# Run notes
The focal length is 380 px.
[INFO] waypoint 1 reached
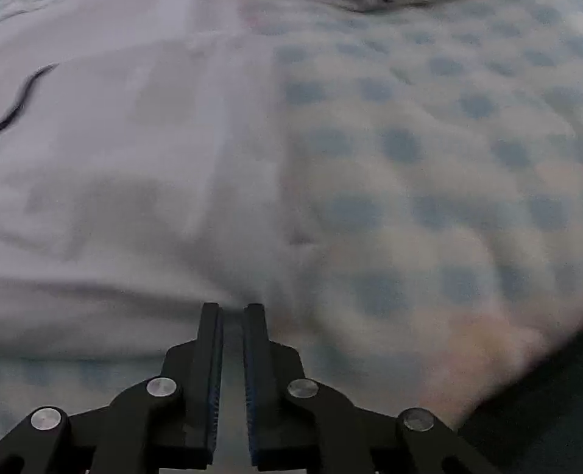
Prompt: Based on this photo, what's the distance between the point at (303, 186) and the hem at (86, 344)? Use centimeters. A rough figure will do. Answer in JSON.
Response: {"estimate_cm": 10}

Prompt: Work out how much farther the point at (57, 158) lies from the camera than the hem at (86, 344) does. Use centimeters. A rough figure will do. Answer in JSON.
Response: {"estimate_cm": 2}

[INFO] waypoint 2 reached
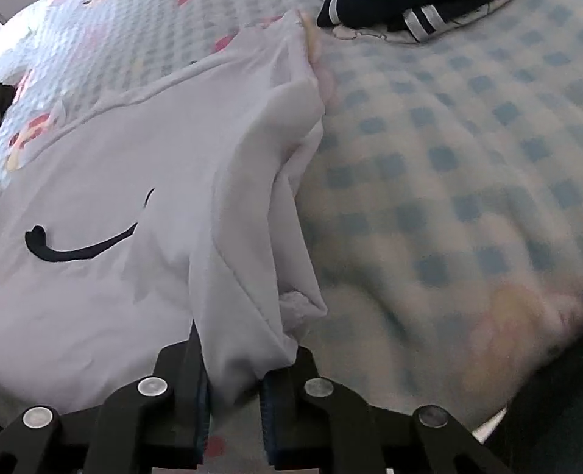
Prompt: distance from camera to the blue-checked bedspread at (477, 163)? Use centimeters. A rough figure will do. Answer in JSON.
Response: {"estimate_cm": 18}

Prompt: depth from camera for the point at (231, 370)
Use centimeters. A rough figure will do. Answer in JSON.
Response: {"estimate_cm": 9}

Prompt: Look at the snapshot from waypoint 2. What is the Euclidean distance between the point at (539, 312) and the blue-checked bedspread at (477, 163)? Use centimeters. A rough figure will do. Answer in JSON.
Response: {"estimate_cm": 8}

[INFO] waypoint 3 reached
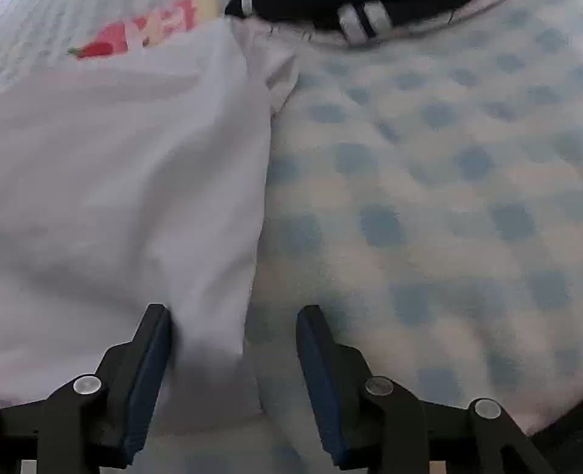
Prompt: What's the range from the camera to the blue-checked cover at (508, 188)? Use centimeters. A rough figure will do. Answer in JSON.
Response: {"estimate_cm": 13}

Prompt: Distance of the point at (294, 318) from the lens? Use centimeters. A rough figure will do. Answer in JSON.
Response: {"estimate_cm": 13}

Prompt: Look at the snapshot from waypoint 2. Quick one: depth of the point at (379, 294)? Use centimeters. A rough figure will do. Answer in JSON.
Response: {"estimate_cm": 18}

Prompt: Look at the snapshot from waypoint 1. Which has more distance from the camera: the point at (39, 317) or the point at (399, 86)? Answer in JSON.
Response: {"estimate": "point at (399, 86)"}

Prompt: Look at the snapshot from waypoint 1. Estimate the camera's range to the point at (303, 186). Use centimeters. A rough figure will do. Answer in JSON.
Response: {"estimate_cm": 14}

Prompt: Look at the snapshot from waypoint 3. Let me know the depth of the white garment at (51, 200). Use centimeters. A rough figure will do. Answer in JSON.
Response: {"estimate_cm": 14}

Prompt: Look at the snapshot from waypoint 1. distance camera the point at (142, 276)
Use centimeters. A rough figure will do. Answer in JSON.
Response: {"estimate_cm": 12}

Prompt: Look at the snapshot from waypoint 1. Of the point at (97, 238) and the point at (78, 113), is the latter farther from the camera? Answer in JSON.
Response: {"estimate": true}

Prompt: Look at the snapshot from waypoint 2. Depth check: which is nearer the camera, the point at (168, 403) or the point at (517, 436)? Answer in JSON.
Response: {"estimate": "point at (168, 403)"}

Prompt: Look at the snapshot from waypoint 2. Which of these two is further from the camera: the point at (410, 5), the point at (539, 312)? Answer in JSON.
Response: {"estimate": "point at (410, 5)"}

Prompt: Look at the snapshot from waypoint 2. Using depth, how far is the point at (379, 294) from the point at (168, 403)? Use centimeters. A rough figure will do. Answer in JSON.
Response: {"estimate_cm": 13}

